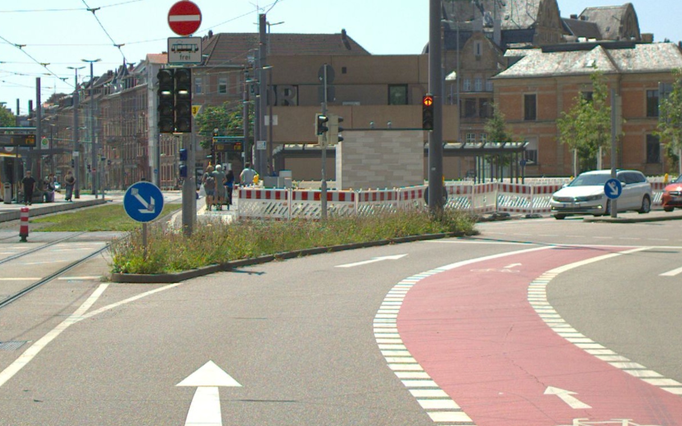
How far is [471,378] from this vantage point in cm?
1569

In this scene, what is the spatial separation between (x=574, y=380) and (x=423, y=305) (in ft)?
28.8

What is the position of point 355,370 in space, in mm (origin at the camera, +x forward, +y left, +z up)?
(16025, -118, -1284)

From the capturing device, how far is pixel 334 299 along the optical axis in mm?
25113

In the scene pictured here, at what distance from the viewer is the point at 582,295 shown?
26328 millimetres

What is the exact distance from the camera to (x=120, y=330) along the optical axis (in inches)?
796

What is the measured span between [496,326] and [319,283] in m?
7.11

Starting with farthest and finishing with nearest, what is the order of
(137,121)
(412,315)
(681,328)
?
1. (137,121)
2. (412,315)
3. (681,328)

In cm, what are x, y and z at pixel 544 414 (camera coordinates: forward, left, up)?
(1312, -136, -134)

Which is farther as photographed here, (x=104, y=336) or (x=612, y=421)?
(x=104, y=336)

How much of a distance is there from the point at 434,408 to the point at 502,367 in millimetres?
3189

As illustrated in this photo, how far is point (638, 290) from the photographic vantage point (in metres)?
27.7

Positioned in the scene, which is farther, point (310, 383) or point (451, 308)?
point (451, 308)

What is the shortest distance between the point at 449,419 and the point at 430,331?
7.53m

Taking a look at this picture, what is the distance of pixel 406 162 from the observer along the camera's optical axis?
6429cm

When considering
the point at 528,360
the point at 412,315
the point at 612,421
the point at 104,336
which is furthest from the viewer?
the point at 412,315

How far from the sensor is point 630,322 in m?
22.1

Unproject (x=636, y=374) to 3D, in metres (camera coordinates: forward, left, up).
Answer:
(15.99, -2.40, -1.31)

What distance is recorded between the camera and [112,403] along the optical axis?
537 inches

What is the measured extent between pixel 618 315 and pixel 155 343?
21.9 ft

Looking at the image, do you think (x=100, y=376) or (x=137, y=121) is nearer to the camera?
(x=100, y=376)

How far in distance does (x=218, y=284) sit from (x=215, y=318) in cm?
563

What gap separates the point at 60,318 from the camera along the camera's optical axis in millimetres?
21732
